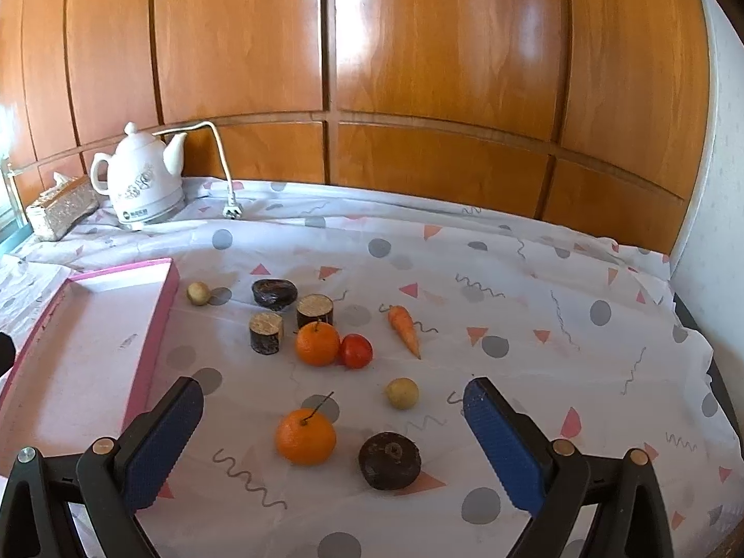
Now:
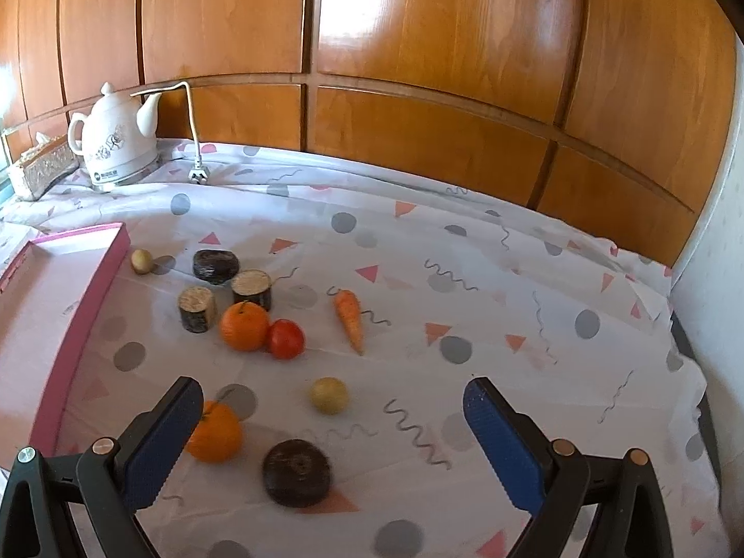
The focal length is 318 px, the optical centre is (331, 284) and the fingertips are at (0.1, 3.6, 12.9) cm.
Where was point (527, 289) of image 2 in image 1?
[545, 290]
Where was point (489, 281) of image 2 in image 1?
[512, 287]
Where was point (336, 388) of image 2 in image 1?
[409, 386]
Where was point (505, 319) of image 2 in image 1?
[530, 318]
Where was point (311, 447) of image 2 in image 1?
[398, 436]
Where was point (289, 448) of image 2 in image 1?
[380, 440]
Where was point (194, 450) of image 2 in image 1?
[297, 454]
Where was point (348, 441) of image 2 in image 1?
[424, 431]
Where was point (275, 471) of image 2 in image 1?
[375, 458]
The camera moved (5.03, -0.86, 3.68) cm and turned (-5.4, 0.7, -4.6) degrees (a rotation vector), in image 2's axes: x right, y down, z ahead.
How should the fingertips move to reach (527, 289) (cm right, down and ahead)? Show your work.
Match in image 1: (545, 290)
Lens distortion: too large to triangulate
Estimated depth ≈ 29.6 cm
Right of the camera ≈ 21.1 cm
Down from the camera ≈ 0.5 cm
Offset = (right, down, depth) - fingertips = (21.1, 0.5, 29.6) - (0.1, 3.6, 12.9) = (21.0, -3.1, 16.7) cm
If I closed now, would that point be between the fingertips? no
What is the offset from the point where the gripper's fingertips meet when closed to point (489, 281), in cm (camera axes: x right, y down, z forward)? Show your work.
Match in image 1: (512, 287)
Lens distortion: too large to triangulate
Estimated depth ≈ 32.3 cm
Right of the camera ≈ 17.6 cm
Down from the camera ≈ -0.4 cm
Offset = (right, down, depth) - fingertips = (17.6, -0.4, 32.3) - (0.1, 3.6, 12.9) = (17.5, -4.0, 19.4) cm
If I closed now, would that point be between the fingertips? no
